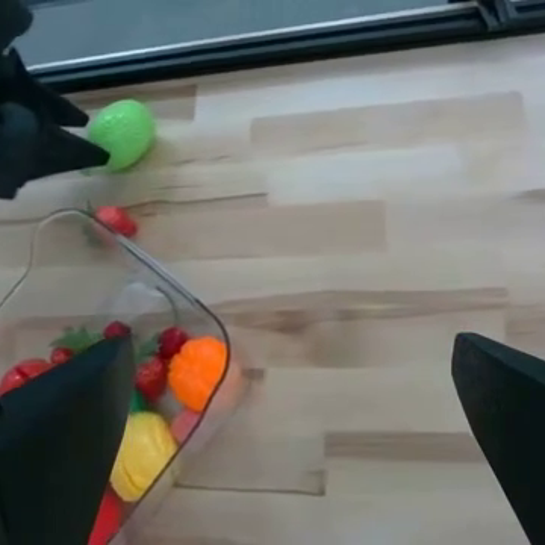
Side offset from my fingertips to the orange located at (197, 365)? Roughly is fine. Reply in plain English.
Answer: About 6 cm to the left.
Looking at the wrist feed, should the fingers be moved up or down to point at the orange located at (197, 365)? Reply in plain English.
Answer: I'd say down.
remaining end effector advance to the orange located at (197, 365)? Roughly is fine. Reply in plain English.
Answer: It's 21 cm.
